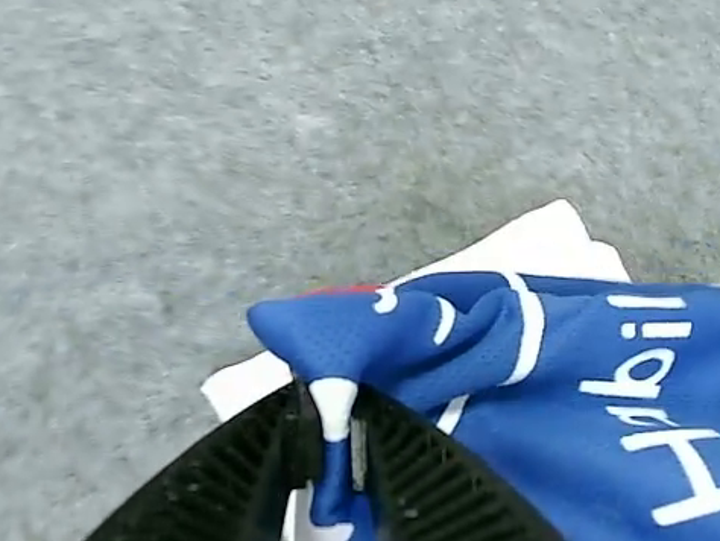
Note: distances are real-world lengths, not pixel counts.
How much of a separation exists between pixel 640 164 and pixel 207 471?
292 millimetres

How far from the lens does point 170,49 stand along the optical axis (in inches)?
11.10

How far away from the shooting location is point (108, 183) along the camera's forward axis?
0.256 metres

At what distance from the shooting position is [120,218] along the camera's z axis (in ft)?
0.830

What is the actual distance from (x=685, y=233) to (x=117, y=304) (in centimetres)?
25.5

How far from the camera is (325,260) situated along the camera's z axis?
27.0cm

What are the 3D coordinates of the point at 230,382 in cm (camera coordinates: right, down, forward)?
(-4.5, 3.8, 23.7)

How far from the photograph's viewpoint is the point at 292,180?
27.8 centimetres

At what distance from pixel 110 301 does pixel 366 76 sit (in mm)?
146

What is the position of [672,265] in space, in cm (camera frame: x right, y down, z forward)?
(14.3, -0.2, 31.9)

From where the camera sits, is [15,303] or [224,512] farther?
[15,303]

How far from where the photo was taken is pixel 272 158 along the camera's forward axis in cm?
27.9

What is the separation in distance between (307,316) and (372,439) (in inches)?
1.28

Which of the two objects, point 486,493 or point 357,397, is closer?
point 486,493

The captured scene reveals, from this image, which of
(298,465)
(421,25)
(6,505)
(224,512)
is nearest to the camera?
(224,512)

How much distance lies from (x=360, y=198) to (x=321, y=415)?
0.170 meters

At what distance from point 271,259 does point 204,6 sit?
0.375 feet

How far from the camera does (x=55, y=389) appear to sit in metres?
0.226

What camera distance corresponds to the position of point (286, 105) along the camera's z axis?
11.35 inches

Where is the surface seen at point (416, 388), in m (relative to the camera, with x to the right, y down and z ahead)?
(0.012, 0.026, 0.150)

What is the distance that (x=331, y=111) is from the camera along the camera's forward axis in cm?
29.4

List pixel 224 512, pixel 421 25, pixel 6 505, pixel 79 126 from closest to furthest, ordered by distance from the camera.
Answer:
pixel 224 512, pixel 6 505, pixel 79 126, pixel 421 25
